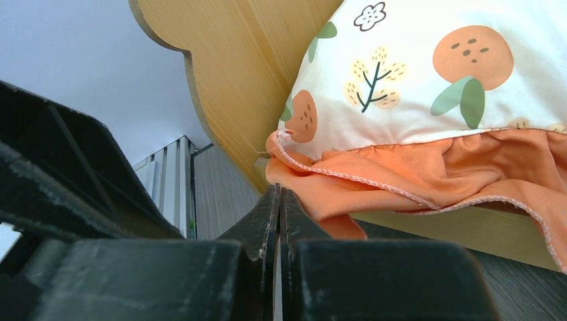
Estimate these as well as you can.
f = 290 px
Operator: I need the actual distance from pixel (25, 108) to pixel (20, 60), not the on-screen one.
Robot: About 0.442 m.
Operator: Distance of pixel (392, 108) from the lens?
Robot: About 0.166 m.
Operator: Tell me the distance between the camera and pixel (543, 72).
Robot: About 0.132 m.
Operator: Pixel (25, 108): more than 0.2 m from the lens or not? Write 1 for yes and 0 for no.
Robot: 0
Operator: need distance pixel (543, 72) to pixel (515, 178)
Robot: About 0.053 m.
